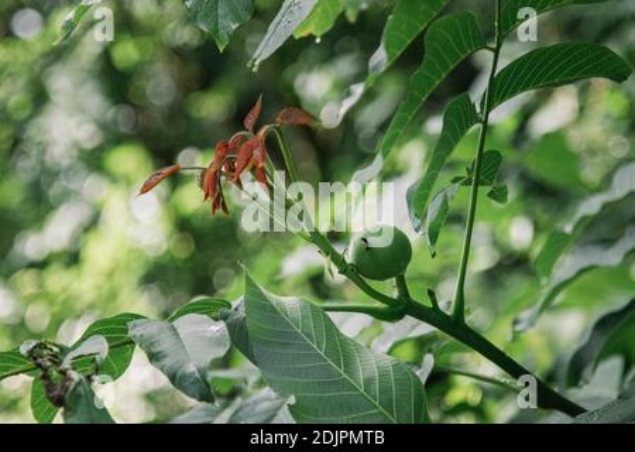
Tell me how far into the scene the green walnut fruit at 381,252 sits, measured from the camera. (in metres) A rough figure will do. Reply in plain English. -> The green walnut fruit at 381,252 sits 0.87 metres from the camera.
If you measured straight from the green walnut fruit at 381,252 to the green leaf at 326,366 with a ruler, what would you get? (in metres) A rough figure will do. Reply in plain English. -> As the crow flies, the green walnut fruit at 381,252 to the green leaf at 326,366 is 0.10 metres.
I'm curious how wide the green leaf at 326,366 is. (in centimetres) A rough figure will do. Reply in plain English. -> A gripper closing on the green leaf at 326,366 needs an opening of about 6 centimetres.
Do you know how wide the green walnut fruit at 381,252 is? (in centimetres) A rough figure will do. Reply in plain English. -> In reality, the green walnut fruit at 381,252 is 4 centimetres wide.
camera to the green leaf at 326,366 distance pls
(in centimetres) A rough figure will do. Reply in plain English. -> Relative to the camera, the green leaf at 326,366 sits at a depth of 81 centimetres.
